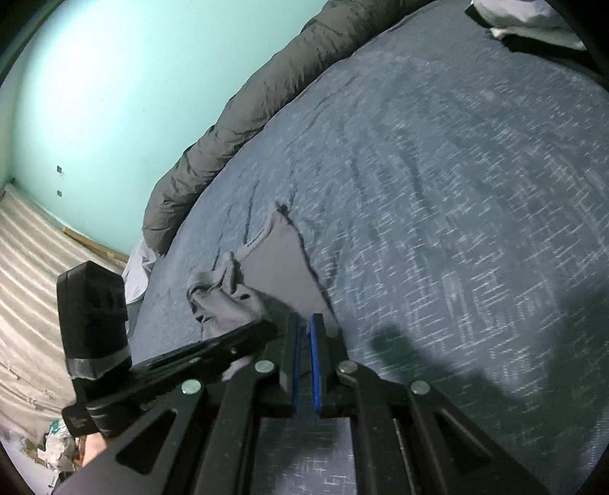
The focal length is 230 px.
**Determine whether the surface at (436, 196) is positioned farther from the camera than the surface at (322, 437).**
Yes

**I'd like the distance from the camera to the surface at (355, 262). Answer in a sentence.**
It's 200 mm away.

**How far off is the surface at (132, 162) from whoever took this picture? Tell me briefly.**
Roughly 1079 mm.

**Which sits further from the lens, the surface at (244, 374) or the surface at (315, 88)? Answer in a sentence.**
The surface at (315, 88) sits farther back.

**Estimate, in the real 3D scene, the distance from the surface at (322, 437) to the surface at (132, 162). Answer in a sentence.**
They're about 1634 mm apart.

